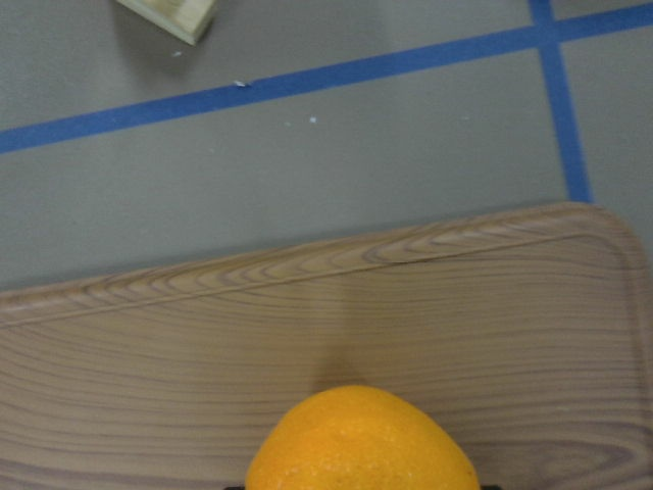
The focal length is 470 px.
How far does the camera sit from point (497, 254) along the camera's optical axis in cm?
19.6

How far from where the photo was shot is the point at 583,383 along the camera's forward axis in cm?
19.3

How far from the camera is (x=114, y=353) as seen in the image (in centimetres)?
19.5

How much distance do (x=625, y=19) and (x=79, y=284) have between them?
0.267m

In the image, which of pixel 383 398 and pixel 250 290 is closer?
pixel 383 398

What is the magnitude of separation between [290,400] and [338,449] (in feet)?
0.203

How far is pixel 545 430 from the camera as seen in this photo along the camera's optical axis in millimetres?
193

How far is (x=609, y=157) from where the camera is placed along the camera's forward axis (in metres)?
0.210

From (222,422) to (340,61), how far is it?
0.163 metres

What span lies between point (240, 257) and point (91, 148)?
0.276 feet

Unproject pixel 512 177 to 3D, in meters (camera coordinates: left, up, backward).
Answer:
(-0.083, 0.031, -0.210)

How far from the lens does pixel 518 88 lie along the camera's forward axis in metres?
0.212

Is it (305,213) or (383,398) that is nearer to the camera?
(383,398)

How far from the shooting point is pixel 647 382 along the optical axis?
195 mm

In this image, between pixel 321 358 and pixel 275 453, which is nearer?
pixel 275 453

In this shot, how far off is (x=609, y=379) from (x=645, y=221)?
72 mm

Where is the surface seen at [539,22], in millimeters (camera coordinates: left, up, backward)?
(-96, 101, -212)

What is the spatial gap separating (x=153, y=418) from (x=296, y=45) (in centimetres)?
17.1

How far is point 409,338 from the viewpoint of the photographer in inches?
7.68

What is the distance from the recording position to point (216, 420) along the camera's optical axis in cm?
19.4

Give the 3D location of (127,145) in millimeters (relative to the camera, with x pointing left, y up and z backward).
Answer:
(89, 45, -210)
